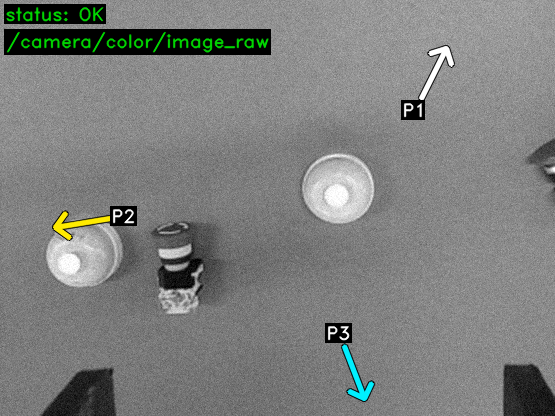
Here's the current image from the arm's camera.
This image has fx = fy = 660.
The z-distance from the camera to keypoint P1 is 56.1cm.
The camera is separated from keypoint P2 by 64.9cm.
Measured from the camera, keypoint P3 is 64.3cm away.
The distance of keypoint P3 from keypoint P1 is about 33.7cm.
